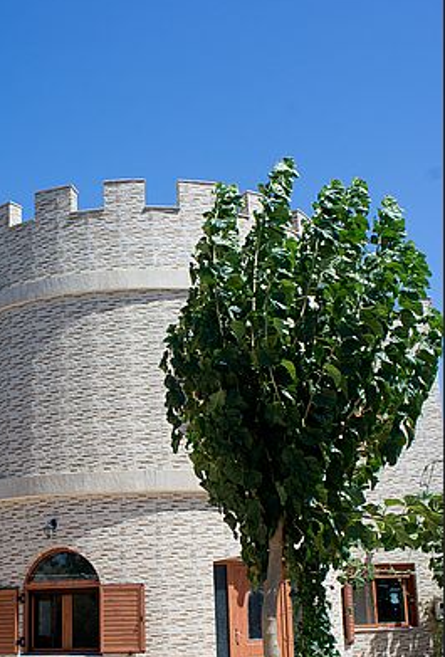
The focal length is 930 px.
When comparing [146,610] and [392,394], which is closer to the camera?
[392,394]

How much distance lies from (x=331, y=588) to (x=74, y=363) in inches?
213

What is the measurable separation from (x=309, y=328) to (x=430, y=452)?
46.6ft

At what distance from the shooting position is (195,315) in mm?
6634

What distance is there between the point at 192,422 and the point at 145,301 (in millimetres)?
8139

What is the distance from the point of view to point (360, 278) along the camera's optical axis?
248 inches

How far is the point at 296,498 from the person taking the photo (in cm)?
628

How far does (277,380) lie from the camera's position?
20.8 feet

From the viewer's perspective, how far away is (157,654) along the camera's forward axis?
13305 mm

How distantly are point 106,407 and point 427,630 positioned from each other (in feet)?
28.7

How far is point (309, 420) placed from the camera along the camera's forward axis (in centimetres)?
632

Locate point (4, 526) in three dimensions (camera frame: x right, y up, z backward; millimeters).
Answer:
(-3487, -3161, -14706)

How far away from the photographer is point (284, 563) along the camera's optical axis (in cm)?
654

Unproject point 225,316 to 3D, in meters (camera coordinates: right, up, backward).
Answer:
(0.02, 0.08, -6.48)

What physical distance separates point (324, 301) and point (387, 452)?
3.82ft

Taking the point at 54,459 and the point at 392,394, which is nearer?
the point at 392,394

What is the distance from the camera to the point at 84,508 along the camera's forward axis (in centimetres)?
1399

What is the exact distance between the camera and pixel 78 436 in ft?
46.9

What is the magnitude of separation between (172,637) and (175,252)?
593cm

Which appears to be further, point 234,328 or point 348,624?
point 348,624

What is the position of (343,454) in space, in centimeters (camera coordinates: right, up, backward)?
(84, -88, -645)
